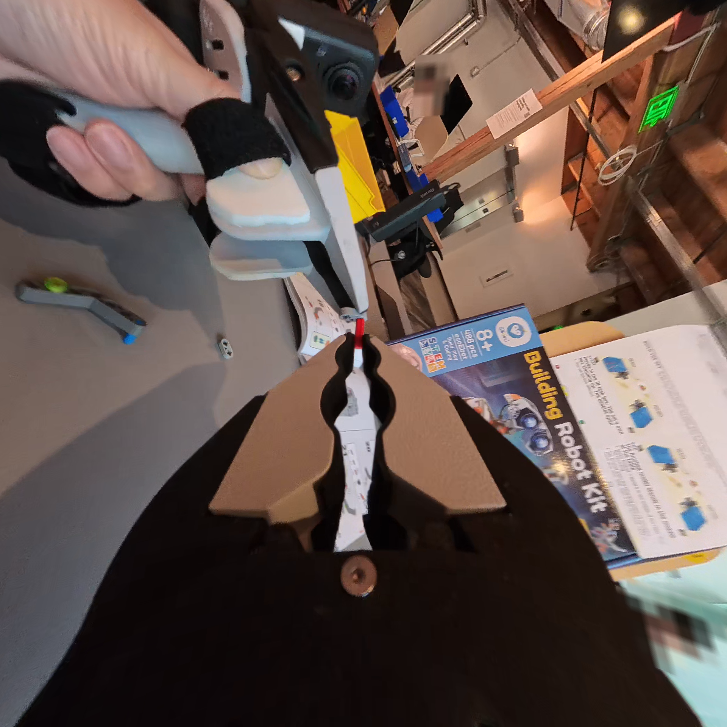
From the camera, how far is the surface at x=708, y=459? A rough figure will do. About 41 centimeters
How far from the surface at x=124, y=523 is the surface at x=708, y=459? A rough figure will do. About 63 centimeters
please estimate depth for the surface at x=124, y=523
A rough figure will do. About 15 centimeters
